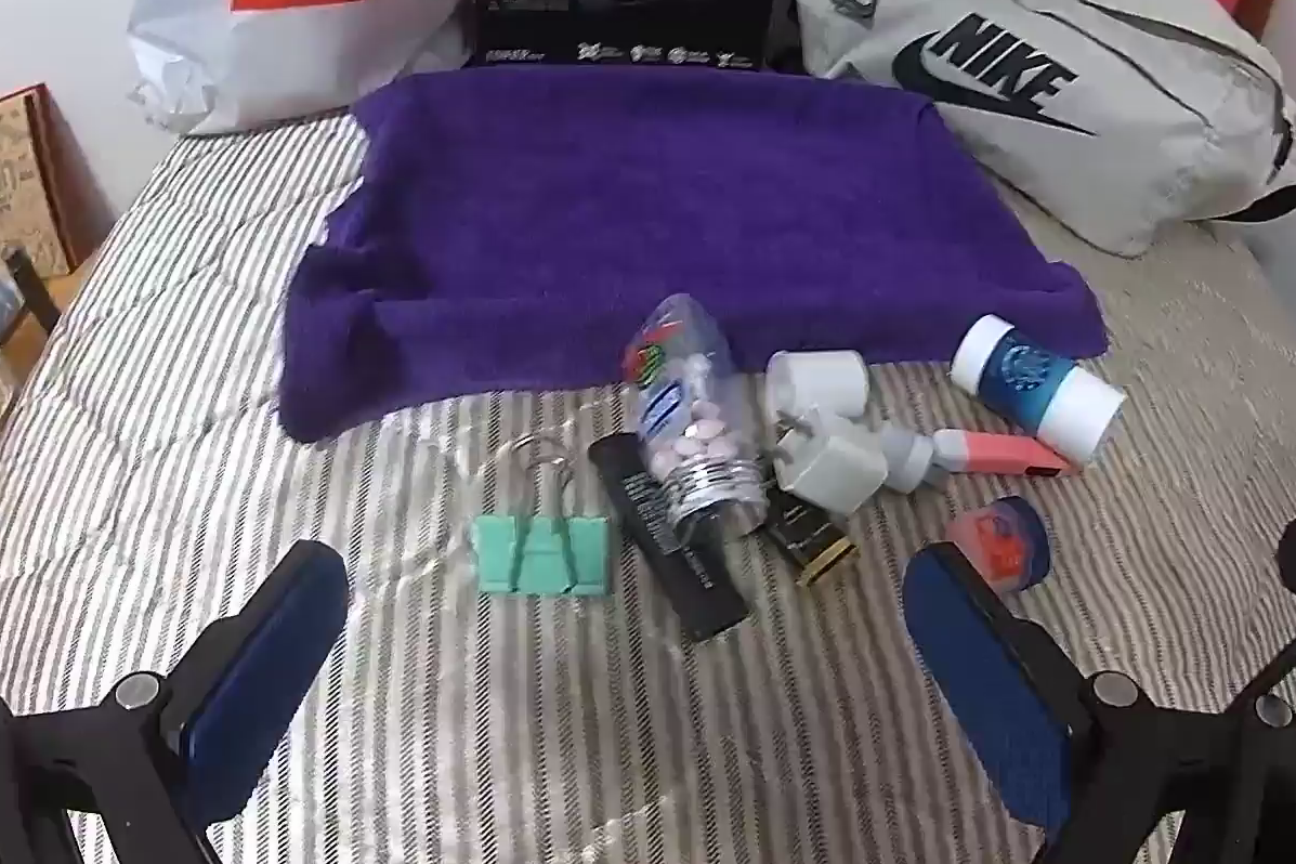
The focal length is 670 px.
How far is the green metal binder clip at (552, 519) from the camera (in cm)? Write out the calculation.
Physical size: about 4.1 cm
Opposite edges: (475, 519), (604, 519)
Size in the image = 604 - 475 = 129 px
Depth = focal length * physical size / size in the image = 670 * 4.1 / 129 = 21.3 cm
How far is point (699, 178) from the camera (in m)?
0.359
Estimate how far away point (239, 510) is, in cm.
21.5
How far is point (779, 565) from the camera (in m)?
0.218
